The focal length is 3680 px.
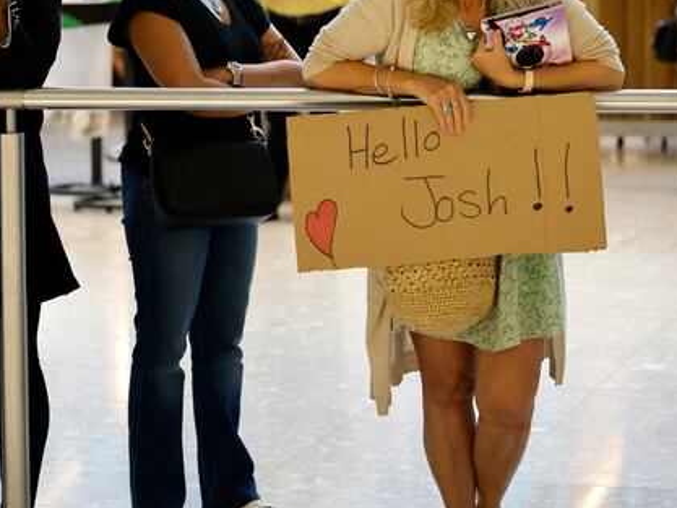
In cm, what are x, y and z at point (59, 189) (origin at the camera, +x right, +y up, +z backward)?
(-160, 37, -2107)

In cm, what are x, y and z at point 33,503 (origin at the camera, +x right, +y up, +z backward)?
(-71, -58, -858)

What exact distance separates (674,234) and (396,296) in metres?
10.3

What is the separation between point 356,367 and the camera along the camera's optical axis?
12.3 meters

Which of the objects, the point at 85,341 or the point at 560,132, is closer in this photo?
the point at 560,132

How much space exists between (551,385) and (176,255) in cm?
353

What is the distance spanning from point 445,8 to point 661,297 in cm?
715

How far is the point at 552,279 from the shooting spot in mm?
7815

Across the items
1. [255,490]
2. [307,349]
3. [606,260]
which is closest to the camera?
[255,490]

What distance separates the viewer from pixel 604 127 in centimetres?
2516

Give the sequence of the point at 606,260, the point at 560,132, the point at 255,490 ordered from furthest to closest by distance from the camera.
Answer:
the point at 606,260
the point at 255,490
the point at 560,132

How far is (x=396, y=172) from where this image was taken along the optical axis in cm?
746

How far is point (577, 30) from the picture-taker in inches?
298

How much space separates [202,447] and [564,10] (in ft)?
6.32

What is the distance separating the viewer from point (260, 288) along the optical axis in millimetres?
15233

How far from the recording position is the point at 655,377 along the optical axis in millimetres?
11979

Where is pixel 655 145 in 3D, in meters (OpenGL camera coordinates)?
(2.30, 0.79, -26.66)

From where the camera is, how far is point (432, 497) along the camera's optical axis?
9254mm

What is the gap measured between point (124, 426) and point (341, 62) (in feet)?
11.0

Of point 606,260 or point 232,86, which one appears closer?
point 232,86

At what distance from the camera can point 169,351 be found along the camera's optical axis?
8.53 meters

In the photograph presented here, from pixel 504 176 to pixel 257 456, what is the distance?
2841 millimetres
